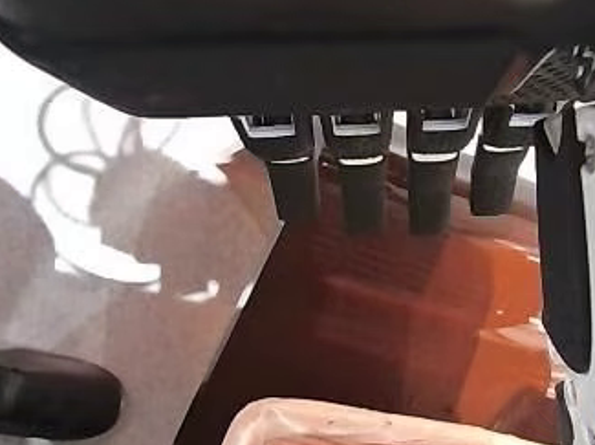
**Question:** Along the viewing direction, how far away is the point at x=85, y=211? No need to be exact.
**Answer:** Somewhere near 20in.

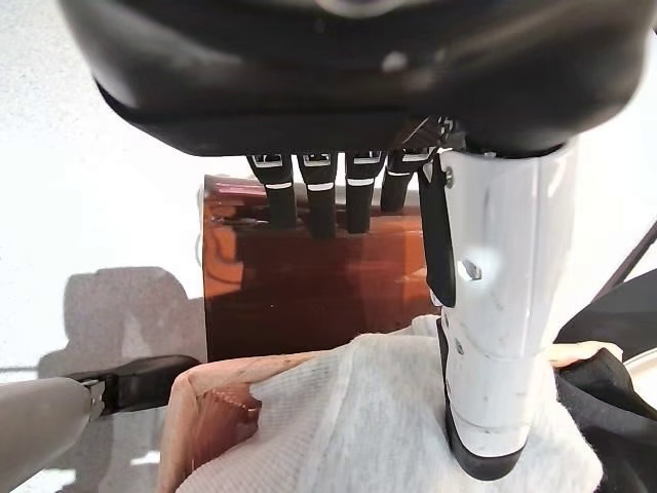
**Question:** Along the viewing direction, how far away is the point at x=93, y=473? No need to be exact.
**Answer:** Somewhere near 17in.

